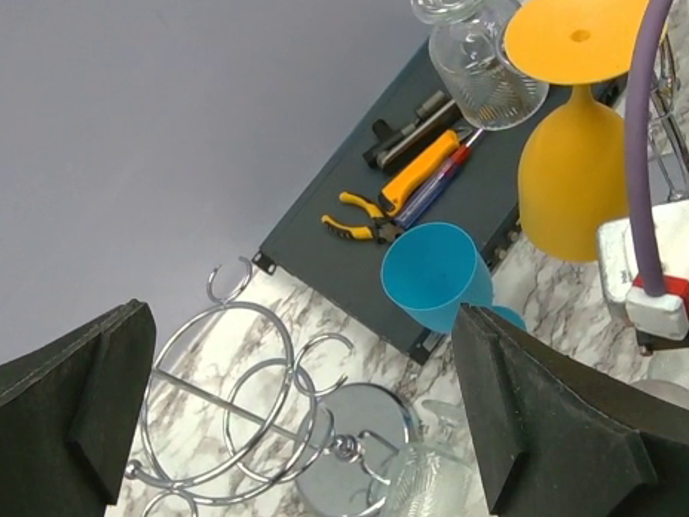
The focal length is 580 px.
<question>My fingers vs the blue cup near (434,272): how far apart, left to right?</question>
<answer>right: 10.5 centimeters</answer>
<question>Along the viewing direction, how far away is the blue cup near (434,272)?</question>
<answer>54.0 centimeters</answer>
